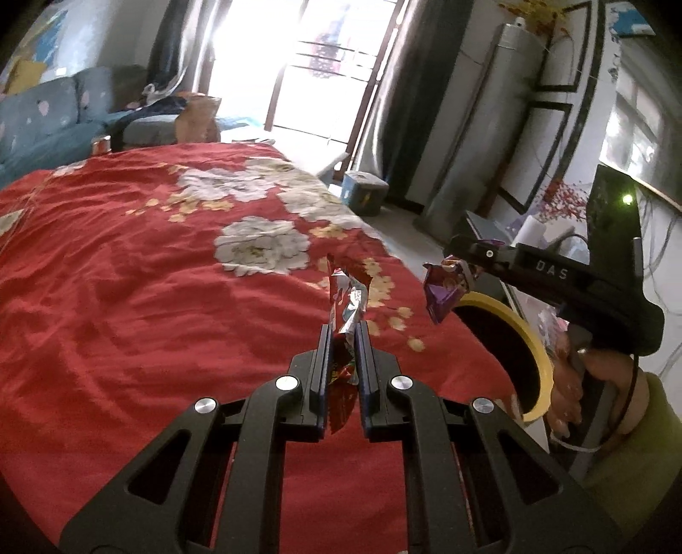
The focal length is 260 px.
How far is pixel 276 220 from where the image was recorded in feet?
1.07

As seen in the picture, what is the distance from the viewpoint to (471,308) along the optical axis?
449mm

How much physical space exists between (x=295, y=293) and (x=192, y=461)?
0.660ft

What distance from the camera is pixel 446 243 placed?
1.79 meters

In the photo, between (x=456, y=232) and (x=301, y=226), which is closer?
(x=301, y=226)

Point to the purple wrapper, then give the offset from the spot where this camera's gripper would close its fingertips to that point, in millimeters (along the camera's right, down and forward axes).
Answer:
(444, 292), offset (82, -18, 64)

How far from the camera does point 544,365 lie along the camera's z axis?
34.9 centimetres

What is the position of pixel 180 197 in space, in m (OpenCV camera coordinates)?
(-0.226, -0.105, 0.311)

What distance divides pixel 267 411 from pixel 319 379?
2.2 centimetres

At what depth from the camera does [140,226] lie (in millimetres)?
236

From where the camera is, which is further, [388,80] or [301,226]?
[388,80]

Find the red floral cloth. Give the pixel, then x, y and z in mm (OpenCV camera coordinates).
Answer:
(127, 298), at (-189, 24, 176)

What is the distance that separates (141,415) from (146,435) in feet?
0.05

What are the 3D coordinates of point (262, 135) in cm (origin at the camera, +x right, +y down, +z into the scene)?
(-42.5, -74.2, 125.2)

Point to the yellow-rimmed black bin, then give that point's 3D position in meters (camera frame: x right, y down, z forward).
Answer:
(533, 336), at (0.379, 0.129, 0.404)

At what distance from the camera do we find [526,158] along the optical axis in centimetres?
129.4

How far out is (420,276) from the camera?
4.674 feet

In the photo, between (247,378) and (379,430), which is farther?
(247,378)

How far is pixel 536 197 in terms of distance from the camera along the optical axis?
3.797 feet

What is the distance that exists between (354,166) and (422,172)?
1.844 feet
